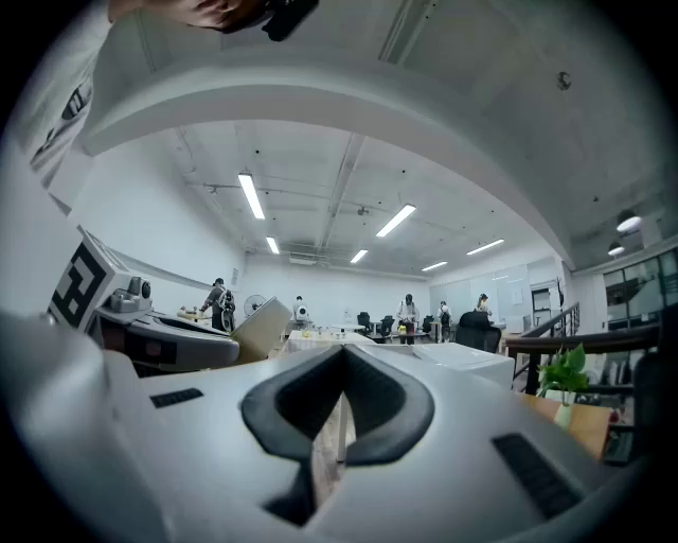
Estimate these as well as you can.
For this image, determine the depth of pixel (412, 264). 6.56 meters.
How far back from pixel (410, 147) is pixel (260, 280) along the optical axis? 4.67 meters.
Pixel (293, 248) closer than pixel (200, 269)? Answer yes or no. No.
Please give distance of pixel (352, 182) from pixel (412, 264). 4.75 meters.
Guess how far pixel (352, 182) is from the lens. 3.06 meters.
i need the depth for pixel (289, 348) 1.93 meters.
